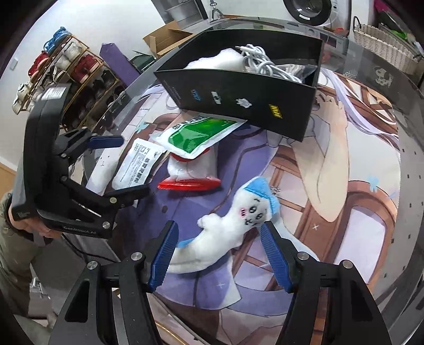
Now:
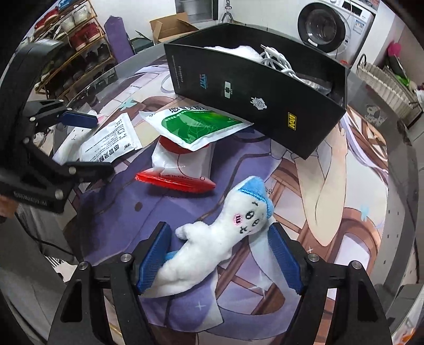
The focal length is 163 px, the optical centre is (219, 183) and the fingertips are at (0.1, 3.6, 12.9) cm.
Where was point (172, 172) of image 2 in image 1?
[184, 177]
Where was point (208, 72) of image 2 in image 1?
[196, 87]
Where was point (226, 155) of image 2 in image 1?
[228, 154]
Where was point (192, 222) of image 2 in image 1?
[208, 214]
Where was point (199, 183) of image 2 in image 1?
[207, 182]
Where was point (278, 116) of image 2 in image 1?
[264, 110]
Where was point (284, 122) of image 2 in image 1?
[270, 113]
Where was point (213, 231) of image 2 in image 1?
[224, 221]
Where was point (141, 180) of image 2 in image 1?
[163, 188]
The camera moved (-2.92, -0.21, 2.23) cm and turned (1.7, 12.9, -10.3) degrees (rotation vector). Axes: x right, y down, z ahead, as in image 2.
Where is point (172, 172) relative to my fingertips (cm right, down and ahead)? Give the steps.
Match in image 1: (184, 177)
Lens distortion: small
Without the rotation = (184, 177) rotated by (-1.7, -12.9, 10.3) degrees = (145, 171)
Shift in x = 145 − 172 = -27 px
Pixels from centre = 145 − 219 = -74 px
Depth = (focal length × move right − pixels from centre × move ahead) / shift = (163 × (-2.92) − (-74) × 2.23) / (-27) = (-475.96 − (-165.02)) / (-27) = -310.94 / (-27) = 11.5 cm
Right of the camera ≈ -3.5 cm
Down from the camera ≈ -0.9 cm
From the fingertips = (right, down, depth) − fingertips = (-3.5, -0.9, 11.5) − (0.1, 3.6, 12.9) = (-3.6, -4.5, -1.4) cm
Would closing now pinch that exact spot? no
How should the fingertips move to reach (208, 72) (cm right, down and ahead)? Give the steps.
Match in image 1: (196, 87)
Lens distortion: noticeable, but triangulation still works here
Without the rotation = (196, 87) rotated by (-1.7, -12.9, 10.3) degrees = (176, 83)
Shift in x = 176 − 208 = -32 px
Pixels from centre = 176 − 219 = -43 px
Depth = (focal length × move right − pixels from centre × move ahead) / shift = (163 × (-2.92) − (-43) × 2.23) / (-32) = (-475.96 − (-95.89)) / (-32) = -380.07 / (-32) = 11.9 cm
Right of the camera ≈ -1.0 cm
Down from the camera ≈ -9.8 cm
From the fingertips = (right, down, depth) − fingertips = (-1.0, -9.8, 11.9) − (0.1, 3.6, 12.9) = (-1.1, -13.4, -1.0) cm
Would closing now pinch that exact spot? no
